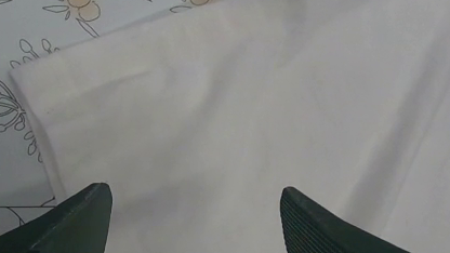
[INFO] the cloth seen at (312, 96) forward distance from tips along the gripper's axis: 8 centimetres.
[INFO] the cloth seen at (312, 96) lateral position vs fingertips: 6 centimetres right.
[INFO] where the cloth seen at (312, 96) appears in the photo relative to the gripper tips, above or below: Above.
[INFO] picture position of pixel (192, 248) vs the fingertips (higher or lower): Lower.
